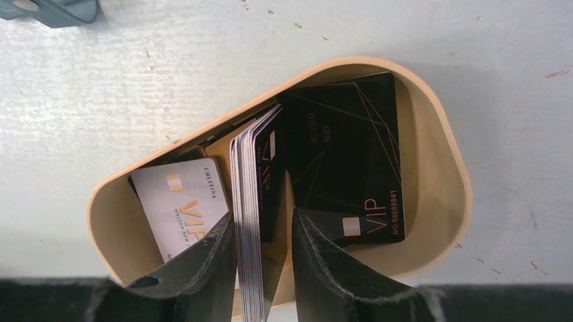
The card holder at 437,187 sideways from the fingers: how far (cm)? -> 8.0 cm right
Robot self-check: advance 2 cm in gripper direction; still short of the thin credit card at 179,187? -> yep
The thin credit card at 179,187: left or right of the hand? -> left
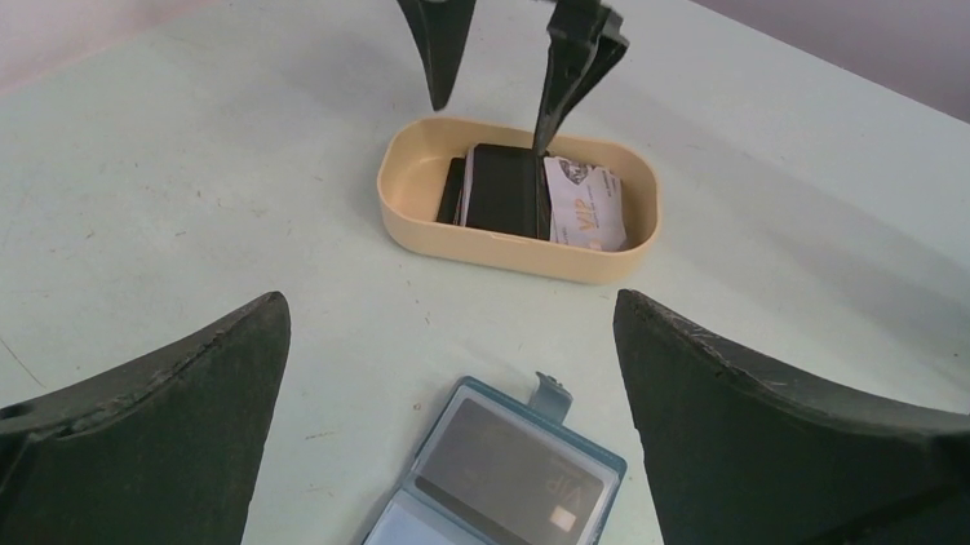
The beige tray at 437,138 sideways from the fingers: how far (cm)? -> 1.3 cm left
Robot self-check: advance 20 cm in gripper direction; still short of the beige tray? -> yep
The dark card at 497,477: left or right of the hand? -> right
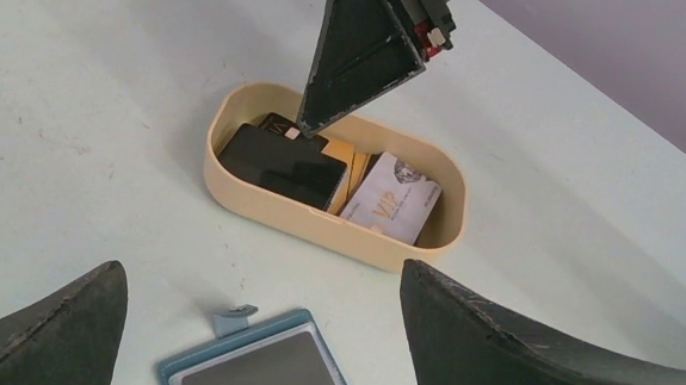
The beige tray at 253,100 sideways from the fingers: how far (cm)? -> 0.9 cm left
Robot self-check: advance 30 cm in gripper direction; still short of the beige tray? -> nope
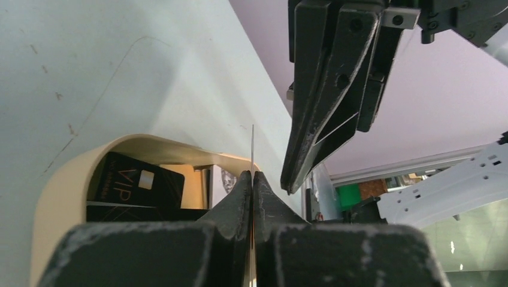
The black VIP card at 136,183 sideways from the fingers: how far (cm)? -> 6.9 cm left
